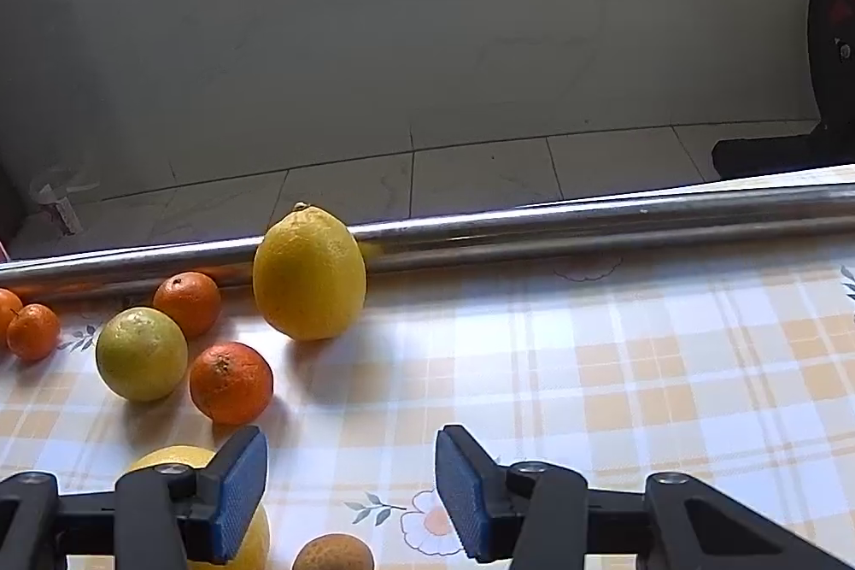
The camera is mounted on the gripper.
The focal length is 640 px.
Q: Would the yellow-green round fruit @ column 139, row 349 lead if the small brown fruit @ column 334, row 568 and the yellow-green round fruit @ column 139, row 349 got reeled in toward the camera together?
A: No.
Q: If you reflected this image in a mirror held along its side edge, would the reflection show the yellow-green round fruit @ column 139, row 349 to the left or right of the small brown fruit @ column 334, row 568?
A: Right.
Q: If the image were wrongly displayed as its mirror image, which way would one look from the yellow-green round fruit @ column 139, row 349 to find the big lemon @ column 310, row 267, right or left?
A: Left.
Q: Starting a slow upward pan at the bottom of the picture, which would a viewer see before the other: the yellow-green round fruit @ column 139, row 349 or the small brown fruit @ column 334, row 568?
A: The small brown fruit.
